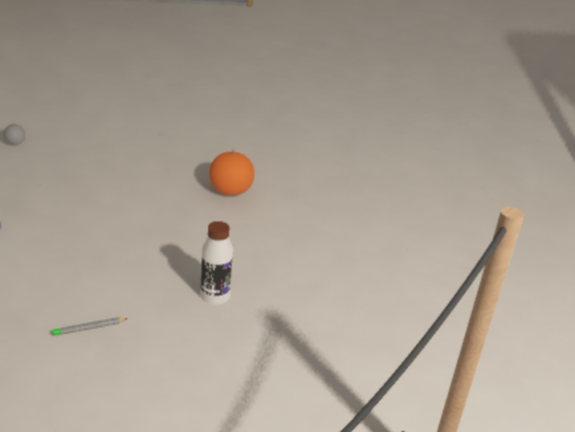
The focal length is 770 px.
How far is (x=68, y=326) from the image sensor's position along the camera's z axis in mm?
1023

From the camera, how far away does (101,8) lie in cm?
217.8

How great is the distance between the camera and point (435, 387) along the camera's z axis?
1006 mm

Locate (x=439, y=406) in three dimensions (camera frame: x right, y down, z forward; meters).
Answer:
(0.192, 0.241, 0.978)

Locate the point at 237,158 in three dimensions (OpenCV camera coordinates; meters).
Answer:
(-0.086, -0.099, 1.338)

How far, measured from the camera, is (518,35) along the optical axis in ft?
7.61

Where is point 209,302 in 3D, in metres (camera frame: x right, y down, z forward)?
(-0.112, 0.125, 1.107)

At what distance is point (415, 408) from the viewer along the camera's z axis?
3.181ft

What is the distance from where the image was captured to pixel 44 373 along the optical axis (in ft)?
3.14

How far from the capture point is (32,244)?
46.78 inches

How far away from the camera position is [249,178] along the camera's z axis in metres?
1.34

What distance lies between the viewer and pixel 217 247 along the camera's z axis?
3.480 feet
